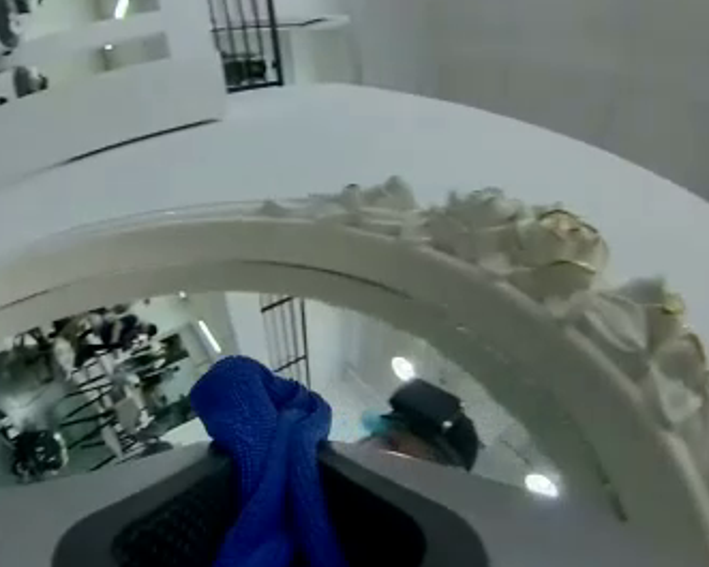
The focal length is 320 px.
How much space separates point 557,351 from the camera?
141mm

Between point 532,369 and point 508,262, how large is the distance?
54mm

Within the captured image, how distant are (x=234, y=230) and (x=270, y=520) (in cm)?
19.6

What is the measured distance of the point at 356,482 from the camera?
0.256ft

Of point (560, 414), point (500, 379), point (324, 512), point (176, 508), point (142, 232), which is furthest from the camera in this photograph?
point (142, 232)

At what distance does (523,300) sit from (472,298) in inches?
1.07

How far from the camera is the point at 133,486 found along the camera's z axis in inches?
2.29

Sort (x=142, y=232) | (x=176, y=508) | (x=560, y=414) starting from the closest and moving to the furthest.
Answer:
(x=176, y=508), (x=560, y=414), (x=142, y=232)

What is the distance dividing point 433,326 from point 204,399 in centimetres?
14.1

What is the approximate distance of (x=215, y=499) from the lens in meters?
0.07

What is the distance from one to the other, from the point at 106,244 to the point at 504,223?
286mm

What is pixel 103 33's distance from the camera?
1797 mm

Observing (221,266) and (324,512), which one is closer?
(324,512)

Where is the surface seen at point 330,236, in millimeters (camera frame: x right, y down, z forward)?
(-15, -31, 215)

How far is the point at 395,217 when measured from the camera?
20.6cm

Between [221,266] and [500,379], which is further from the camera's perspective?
[221,266]

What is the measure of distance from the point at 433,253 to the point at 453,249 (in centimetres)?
1.1

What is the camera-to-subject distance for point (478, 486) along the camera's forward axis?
0.07 m

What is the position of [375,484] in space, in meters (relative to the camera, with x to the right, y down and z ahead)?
(0.007, 0.051, 0.077)

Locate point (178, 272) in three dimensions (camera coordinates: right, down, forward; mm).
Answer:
(-143, -8, 238)

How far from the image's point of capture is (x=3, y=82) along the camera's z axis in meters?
1.11

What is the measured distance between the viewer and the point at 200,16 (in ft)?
7.53

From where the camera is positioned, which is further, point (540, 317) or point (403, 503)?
point (540, 317)
